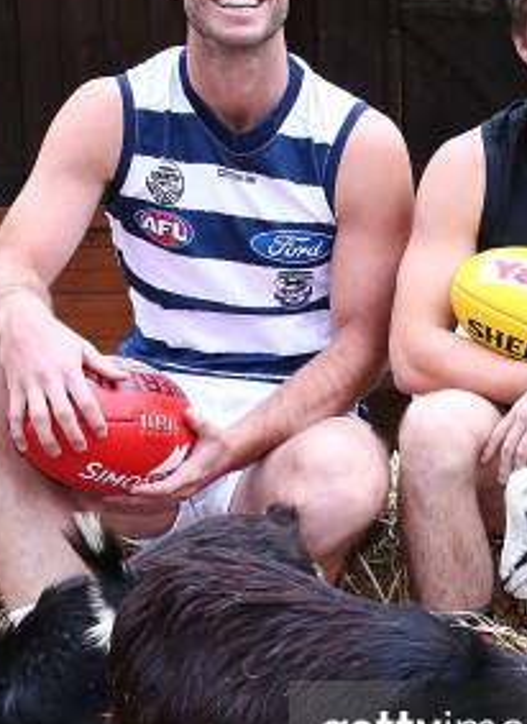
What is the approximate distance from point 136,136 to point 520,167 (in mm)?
945

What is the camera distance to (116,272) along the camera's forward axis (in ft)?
26.7

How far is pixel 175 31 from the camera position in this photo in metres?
9.03

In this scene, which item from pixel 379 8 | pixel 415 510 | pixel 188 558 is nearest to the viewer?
pixel 188 558

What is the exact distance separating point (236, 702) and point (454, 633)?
0.40 metres

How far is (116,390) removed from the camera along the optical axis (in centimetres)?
399

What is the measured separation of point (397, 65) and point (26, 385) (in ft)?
17.6

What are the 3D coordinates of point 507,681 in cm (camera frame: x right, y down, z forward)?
(41, 54, 291)

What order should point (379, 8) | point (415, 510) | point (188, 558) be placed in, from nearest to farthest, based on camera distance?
point (188, 558) → point (415, 510) → point (379, 8)

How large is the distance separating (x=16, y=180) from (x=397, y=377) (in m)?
5.35

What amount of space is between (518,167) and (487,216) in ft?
0.48

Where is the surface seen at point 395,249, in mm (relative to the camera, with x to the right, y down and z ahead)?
(328, -279, 4401)

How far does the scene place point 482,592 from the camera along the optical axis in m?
3.99

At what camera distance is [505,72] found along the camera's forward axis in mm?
8902

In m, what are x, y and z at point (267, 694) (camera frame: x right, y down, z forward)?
(0.01, 0.58, 3.05)

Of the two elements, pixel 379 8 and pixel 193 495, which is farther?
pixel 379 8

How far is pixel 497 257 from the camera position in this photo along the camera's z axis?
4108 millimetres

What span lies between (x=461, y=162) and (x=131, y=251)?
0.86 meters

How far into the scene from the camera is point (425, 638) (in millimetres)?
3045

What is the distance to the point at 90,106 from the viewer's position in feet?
14.5

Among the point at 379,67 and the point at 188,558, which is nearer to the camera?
the point at 188,558

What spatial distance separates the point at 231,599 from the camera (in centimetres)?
320

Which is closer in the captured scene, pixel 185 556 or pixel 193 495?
pixel 185 556
